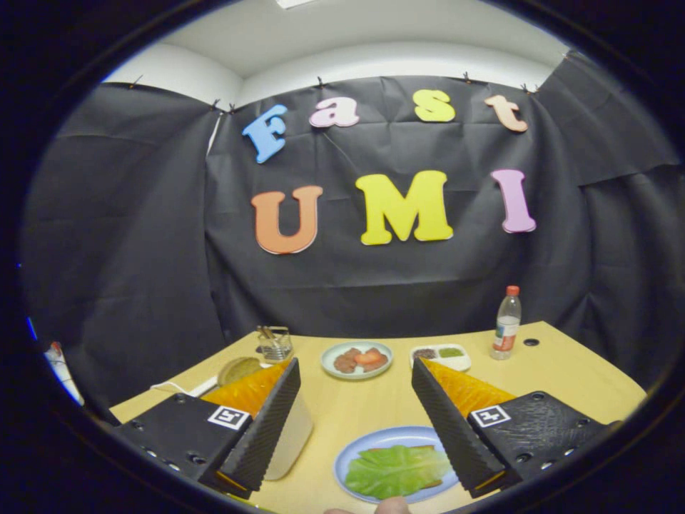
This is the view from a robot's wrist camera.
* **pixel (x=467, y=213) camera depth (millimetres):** 791
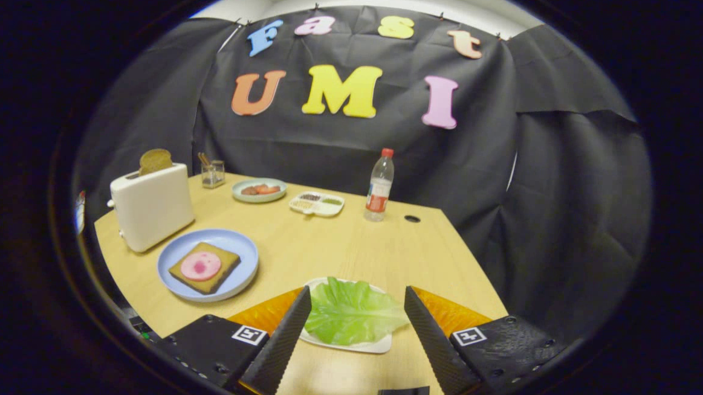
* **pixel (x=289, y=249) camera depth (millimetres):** 373
